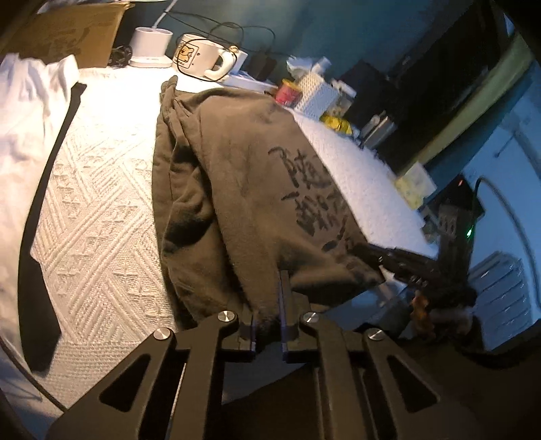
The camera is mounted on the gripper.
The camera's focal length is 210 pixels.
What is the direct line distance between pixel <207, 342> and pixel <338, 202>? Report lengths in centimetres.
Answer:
25.5 cm.
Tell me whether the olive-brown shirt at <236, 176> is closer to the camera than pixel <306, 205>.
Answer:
Yes.
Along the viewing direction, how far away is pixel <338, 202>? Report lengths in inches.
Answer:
10.9 in.
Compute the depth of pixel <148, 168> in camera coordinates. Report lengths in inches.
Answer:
6.7 in.
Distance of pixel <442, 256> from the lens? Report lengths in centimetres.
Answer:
17.3 cm.
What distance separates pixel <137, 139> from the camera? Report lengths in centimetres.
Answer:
17.9 cm.
